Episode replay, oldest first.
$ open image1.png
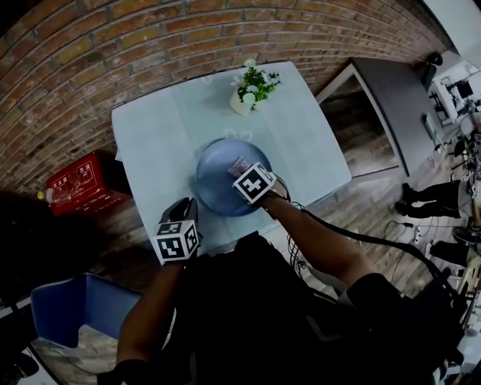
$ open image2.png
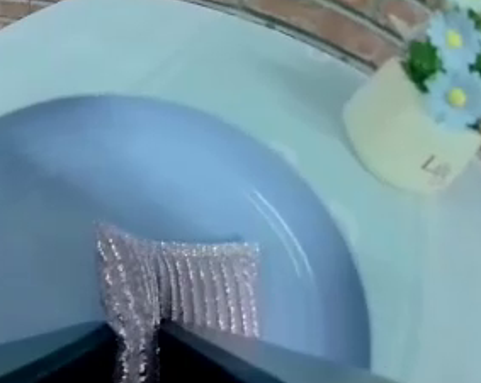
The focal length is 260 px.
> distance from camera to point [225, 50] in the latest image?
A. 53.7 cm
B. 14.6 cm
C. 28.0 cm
C.
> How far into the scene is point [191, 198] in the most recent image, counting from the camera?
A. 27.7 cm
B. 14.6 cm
B.
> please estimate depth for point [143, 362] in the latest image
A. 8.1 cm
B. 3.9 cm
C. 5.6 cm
A.
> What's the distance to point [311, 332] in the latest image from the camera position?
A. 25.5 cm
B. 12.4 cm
B.
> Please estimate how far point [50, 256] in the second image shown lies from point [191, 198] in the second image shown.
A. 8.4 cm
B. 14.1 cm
A.
